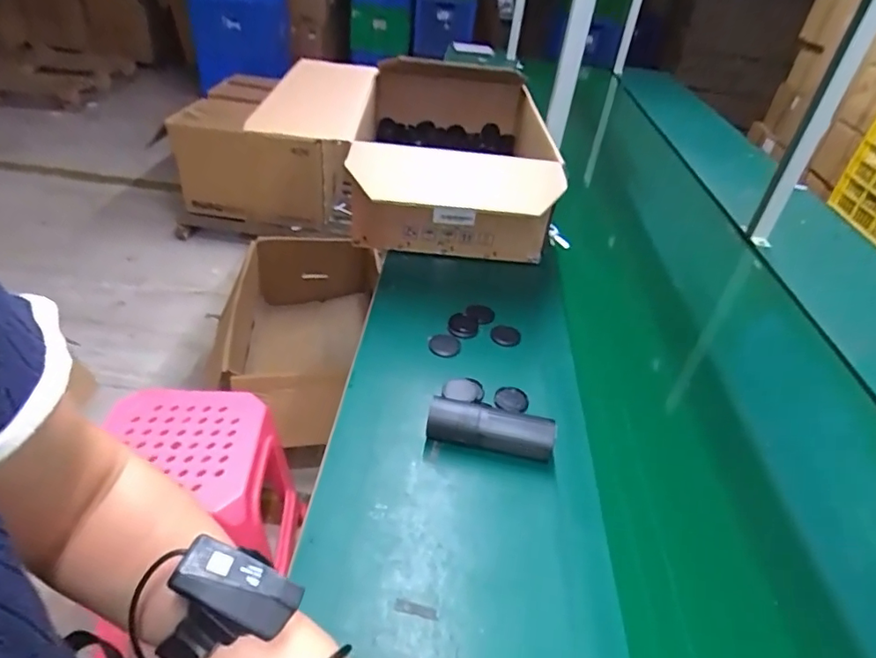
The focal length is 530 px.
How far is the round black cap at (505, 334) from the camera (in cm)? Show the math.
Edges: (490, 335), (521, 335)
Physical size ≈ 5.2 cm
Size in pixels = 521 - 490 = 31 px
Depth = focal length × physical size / size in pixels = 530 × 5.2 / 31 = 88.9 cm
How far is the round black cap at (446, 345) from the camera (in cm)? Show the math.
Edges: (428, 345), (460, 345)
Physical size ≈ 5.3 cm
Size in pixels = 460 - 428 = 32 px
Depth = focal length × physical size / size in pixels = 530 × 5.3 / 32 = 87.8 cm
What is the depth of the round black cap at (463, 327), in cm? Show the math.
Edges: (447, 325), (478, 325)
Physical size ≈ 5.3 cm
Size in pixels = 478 - 447 = 31 px
Depth = focal length × physical size / size in pixels = 530 × 5.3 / 31 = 90.6 cm
